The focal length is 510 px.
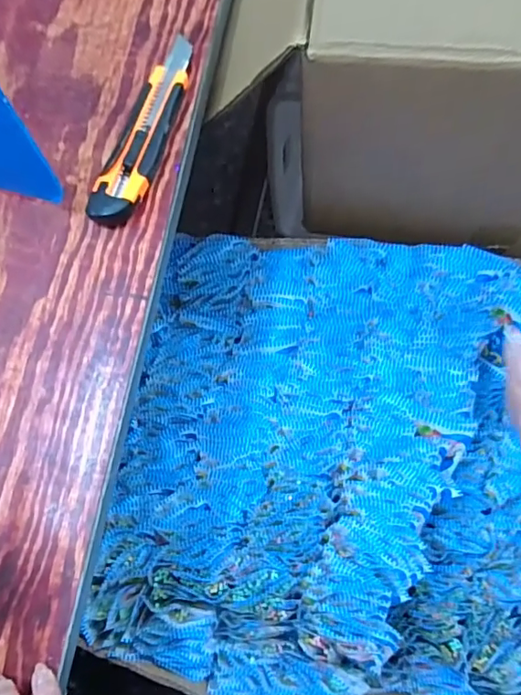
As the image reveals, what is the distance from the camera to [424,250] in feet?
1.896

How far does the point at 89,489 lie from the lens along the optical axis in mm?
376

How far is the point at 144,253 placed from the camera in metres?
0.428

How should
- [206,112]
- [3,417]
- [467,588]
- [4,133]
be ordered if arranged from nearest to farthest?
[4,133] < [3,417] < [206,112] < [467,588]

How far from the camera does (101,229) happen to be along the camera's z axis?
0.436 meters

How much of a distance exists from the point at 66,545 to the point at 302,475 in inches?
10.20

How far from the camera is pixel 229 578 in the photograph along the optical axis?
19.75 inches

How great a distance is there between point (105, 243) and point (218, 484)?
0.272m

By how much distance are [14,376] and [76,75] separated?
274 mm

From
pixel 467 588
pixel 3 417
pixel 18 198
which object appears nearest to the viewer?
pixel 3 417

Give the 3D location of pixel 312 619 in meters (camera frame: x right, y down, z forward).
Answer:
(0.053, 0.277, 0.490)

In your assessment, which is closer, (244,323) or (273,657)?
(273,657)

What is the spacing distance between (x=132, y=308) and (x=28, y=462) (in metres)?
0.149

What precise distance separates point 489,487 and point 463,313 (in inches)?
8.39

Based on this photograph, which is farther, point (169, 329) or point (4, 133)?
point (169, 329)

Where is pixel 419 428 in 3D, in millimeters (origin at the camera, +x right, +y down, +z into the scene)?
(169, 89, 546)

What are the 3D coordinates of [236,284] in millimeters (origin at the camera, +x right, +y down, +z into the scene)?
(-29, -67, 587)

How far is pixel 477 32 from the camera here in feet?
1.301

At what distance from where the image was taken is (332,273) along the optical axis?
0.579m

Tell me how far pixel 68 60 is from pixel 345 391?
40.8 cm

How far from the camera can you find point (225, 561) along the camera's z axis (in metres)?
0.506

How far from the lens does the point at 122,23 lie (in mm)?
486
